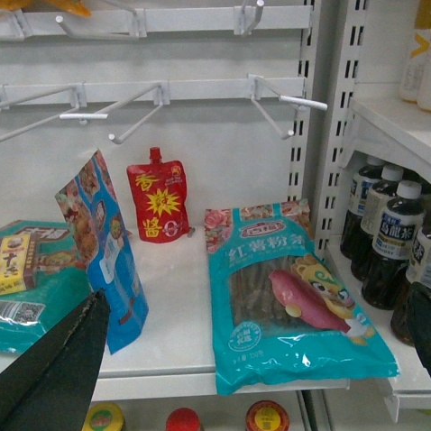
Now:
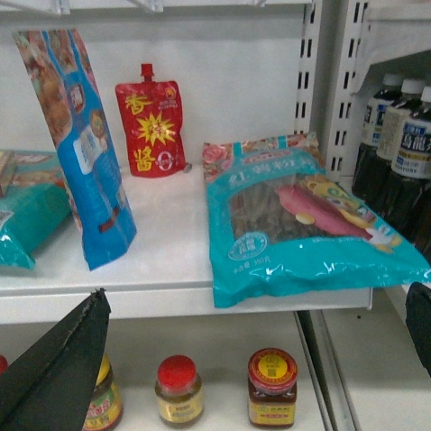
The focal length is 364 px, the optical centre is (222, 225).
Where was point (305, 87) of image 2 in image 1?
[297, 160]
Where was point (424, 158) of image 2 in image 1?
[399, 243]
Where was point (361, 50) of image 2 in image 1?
[347, 131]
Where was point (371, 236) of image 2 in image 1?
[348, 328]
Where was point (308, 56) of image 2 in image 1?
[300, 134]
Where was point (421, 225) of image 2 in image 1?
[396, 302]
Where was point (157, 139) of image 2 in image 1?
[164, 210]
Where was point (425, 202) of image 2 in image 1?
[400, 280]
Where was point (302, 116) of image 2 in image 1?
[295, 184]
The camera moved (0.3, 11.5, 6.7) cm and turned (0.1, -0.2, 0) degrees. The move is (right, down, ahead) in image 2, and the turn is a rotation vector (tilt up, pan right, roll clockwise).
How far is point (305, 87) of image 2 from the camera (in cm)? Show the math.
Match in image 1: (297, 160)
Lens distortion: small
With the camera's turn undone = (297, 160) rotated by (-0.1, 0.2, 0) degrees = (298, 161)
Parallax in y = 161 - 87 = 74 px
Pixels from centre = 161 - 225 = -64 px
Depth = (focal length * move down - pixels from centre * move ahead) / parallax = (364 * 11.5 - (-64) * 6.7) / 74 = (4186 - (-428.8)) / 74 = 4614.8 / 74 = 62.4 cm
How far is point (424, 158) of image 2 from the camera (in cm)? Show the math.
Match in image 1: (399, 243)
Lens distortion: small
With the camera's turn undone = (399, 243) rotated by (-0.1, 0.2, 0) degrees = (401, 244)
Parallax in y = 244 - 158 = 86 px
Pixels from centre = 244 - 225 = 19 px
Depth = (focal length * move down - pixels from centre * move ahead) / parallax = (364 * 11.5 - 19 * 6.7) / 86 = (4186 - 127.3) / 86 = 4058.7 / 86 = 47.2 cm
